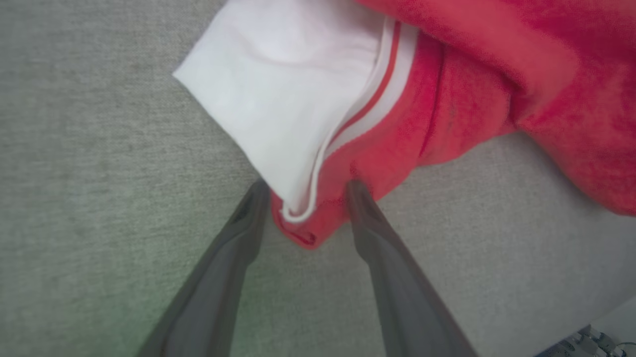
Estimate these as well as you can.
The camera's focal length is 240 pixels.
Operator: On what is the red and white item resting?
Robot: A grey surface
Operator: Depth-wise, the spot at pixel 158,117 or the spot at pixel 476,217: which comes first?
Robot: spot at pixel 158,117
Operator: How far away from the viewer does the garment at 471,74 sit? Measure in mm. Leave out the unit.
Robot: 105
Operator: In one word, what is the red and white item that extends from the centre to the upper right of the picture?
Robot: Garment
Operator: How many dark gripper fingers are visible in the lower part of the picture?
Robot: Two fingers
